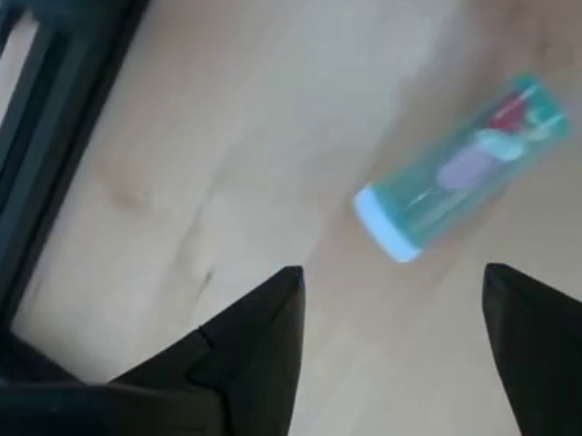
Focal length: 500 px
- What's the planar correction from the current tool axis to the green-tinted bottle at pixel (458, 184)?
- right: 1.0 inches, then up: 0.2 inches
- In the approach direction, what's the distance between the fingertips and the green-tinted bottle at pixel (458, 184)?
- approx. 2.3 inches
